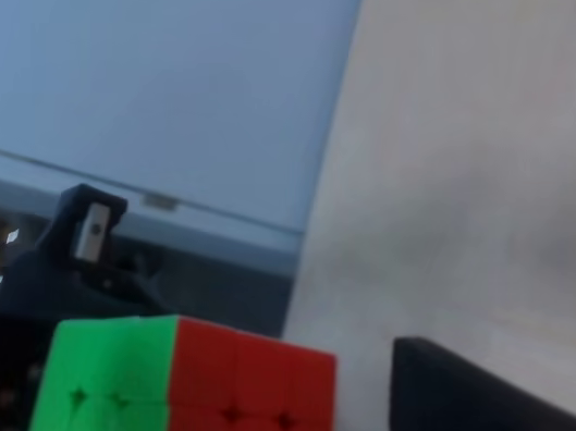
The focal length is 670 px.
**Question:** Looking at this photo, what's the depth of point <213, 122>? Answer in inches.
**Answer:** 35.3

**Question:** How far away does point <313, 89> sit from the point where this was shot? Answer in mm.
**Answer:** 966

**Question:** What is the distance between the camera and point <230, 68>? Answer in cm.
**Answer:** 92.4

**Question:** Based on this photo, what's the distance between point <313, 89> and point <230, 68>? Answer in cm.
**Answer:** 12.5

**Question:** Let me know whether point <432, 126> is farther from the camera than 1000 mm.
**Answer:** nope

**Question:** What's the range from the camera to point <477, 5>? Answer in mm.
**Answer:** 713

